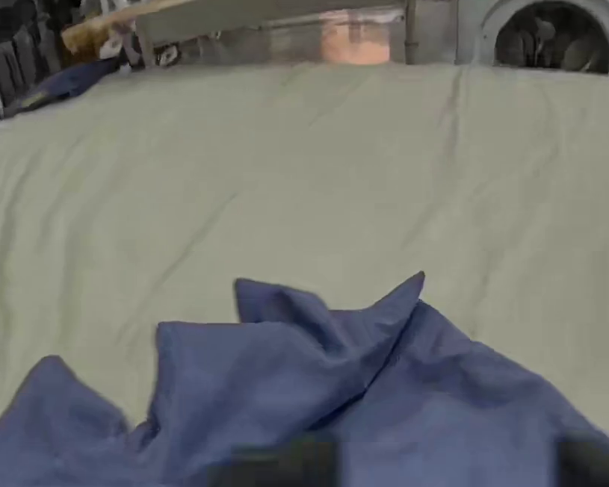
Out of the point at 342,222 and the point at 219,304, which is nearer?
the point at 219,304

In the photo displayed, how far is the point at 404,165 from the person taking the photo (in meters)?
0.402

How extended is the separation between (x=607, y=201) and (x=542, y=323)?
6.33 inches

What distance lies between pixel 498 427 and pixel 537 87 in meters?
0.534

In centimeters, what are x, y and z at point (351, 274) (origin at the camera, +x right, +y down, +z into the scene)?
(3.3, 2.2, 29.9)

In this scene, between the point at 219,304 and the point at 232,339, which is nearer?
the point at 232,339

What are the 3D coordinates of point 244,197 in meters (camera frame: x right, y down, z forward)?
(-0.058, -0.043, 0.407)

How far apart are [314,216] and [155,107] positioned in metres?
0.480

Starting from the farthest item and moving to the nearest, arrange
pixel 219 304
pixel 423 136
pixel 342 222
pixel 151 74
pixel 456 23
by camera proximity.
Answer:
pixel 456 23
pixel 151 74
pixel 423 136
pixel 342 222
pixel 219 304

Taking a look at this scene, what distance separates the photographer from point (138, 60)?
107.7 centimetres

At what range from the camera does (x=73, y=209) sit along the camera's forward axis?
0.465m

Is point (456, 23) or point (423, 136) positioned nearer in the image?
point (423, 136)

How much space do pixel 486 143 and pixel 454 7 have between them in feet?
2.831

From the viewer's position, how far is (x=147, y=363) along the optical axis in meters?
0.277

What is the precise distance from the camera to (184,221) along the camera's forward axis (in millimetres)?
397

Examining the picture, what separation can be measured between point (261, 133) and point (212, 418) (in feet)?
1.255

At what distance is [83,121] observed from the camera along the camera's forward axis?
0.727 metres

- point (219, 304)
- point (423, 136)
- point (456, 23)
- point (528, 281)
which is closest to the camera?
point (528, 281)

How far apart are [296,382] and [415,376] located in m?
0.065

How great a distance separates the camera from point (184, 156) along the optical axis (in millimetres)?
512

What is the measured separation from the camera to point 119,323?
1.020 feet

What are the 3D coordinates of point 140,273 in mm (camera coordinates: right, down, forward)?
(-140, 24, 350)

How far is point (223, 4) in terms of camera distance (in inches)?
33.74
